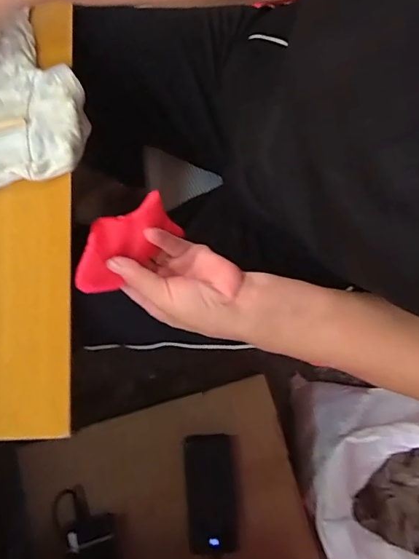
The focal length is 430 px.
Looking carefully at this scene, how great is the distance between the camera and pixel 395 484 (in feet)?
2.95

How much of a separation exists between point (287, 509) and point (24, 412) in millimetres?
543

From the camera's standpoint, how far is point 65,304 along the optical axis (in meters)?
0.40

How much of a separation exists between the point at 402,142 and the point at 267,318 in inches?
6.80

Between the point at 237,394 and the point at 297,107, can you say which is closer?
the point at 297,107

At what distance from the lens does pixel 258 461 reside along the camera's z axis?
0.77 meters

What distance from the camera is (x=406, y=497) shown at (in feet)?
2.93

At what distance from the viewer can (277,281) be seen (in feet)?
1.23

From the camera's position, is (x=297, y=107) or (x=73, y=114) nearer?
(x=297, y=107)

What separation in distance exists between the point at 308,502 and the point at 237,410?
0.670 ft

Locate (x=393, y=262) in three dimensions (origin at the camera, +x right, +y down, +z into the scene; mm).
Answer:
(108, -14, 275)

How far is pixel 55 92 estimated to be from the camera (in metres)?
0.39

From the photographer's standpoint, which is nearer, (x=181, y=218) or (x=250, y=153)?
(x=250, y=153)

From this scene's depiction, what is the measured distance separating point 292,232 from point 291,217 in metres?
0.01

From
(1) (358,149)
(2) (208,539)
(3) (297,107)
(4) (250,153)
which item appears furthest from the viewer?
(2) (208,539)

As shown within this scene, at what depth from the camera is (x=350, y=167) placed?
0.27 metres

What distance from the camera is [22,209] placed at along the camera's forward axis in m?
0.39

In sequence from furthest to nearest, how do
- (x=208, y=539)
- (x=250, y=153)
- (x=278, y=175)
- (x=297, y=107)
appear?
(x=208, y=539), (x=250, y=153), (x=278, y=175), (x=297, y=107)

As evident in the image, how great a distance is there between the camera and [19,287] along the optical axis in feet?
1.28

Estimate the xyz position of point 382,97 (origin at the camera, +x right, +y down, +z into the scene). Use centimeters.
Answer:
(9.3, -10.1, 23.1)

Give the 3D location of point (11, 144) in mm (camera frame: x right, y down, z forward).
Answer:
(-196, -135, 385)

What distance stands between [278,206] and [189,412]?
17.67 inches

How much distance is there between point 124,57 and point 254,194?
8.21 inches
